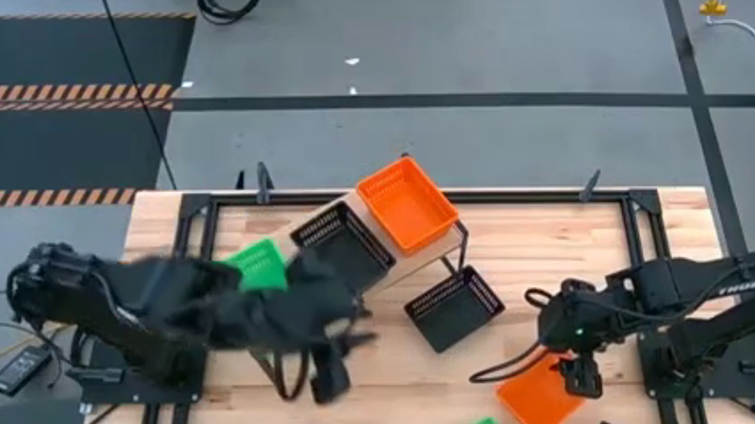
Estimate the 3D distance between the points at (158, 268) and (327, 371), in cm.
19.8
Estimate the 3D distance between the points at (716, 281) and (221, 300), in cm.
56.9
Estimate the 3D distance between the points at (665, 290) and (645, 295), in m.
0.024
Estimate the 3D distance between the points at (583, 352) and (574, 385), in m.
0.059
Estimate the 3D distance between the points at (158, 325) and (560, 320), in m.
0.476
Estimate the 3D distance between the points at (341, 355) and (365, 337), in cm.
5.4
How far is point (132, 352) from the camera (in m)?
0.847
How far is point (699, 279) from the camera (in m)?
0.687
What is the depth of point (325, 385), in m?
0.603
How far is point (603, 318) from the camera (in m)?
0.723
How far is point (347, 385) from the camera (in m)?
0.606
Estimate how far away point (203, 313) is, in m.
0.537
